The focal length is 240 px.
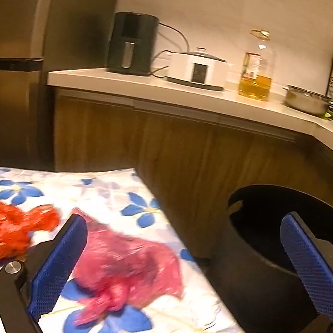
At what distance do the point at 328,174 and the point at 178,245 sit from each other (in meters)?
0.561

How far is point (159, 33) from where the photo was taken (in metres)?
1.173

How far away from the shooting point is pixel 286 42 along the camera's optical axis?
43.20 inches

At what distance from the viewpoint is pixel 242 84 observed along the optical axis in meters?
1.055

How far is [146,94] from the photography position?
2.511 ft

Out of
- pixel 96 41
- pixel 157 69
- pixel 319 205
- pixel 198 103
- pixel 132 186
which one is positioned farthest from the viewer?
pixel 157 69

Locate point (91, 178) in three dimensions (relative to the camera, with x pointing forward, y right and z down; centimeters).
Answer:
(51.9, -16.8, 2.8)

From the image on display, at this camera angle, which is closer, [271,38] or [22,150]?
[22,150]

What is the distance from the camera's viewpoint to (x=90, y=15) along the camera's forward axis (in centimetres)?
91.6

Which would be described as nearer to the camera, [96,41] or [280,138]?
[280,138]

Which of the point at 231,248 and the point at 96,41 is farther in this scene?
the point at 96,41

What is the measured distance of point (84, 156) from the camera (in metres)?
0.901

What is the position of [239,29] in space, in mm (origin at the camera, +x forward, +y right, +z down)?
(1109, 388, -750)

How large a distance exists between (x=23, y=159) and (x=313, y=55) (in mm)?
1560

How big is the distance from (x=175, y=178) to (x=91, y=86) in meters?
0.449

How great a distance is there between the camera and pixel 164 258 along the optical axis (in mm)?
241

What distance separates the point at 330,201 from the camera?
23.00 inches

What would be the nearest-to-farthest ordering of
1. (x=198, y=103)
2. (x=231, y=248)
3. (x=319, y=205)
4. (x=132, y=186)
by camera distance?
(x=231, y=248) < (x=319, y=205) < (x=132, y=186) < (x=198, y=103)

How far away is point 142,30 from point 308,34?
0.946 m

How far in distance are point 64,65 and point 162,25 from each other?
24.04 inches

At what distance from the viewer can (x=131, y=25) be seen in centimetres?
96.9

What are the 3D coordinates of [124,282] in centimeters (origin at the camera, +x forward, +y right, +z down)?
(21.4, -4.3, 11.4)

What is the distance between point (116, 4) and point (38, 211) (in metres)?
1.326
